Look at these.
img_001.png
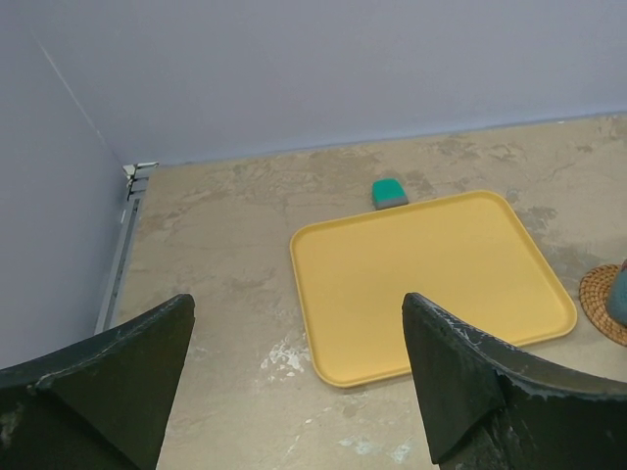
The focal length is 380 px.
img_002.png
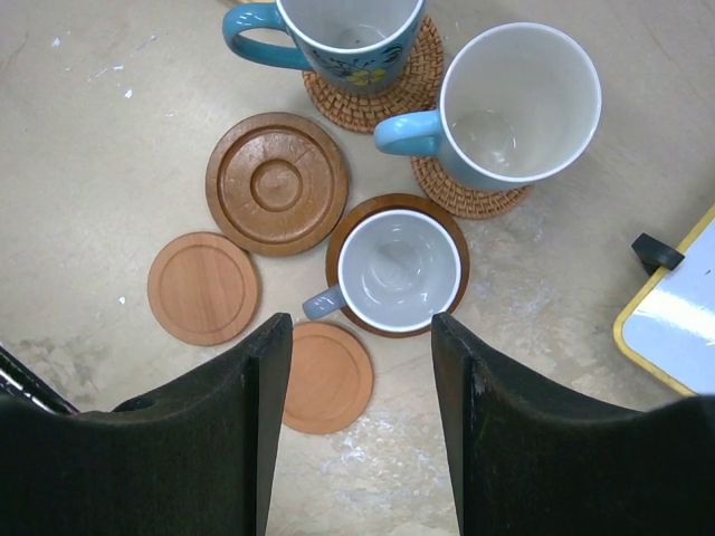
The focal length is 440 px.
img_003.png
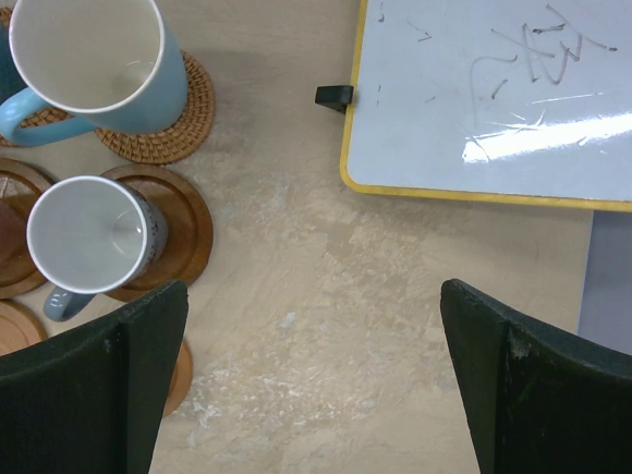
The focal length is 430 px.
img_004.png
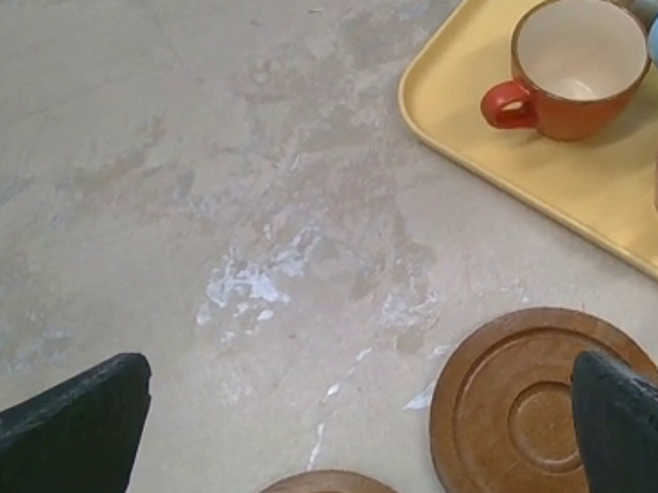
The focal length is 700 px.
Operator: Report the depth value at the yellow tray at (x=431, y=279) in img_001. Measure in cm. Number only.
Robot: 47.7
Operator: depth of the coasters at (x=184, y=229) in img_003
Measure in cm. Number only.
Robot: 33.6
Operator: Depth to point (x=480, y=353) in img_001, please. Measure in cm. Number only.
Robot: 8.6
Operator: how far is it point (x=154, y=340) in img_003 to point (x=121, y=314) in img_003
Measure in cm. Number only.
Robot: 1.5
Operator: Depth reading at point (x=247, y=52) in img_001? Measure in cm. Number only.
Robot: 52.9
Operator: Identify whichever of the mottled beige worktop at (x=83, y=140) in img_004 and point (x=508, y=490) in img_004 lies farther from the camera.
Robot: mottled beige worktop at (x=83, y=140) in img_004
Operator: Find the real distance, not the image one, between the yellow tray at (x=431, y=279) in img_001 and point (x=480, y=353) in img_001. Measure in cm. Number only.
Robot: 40.6
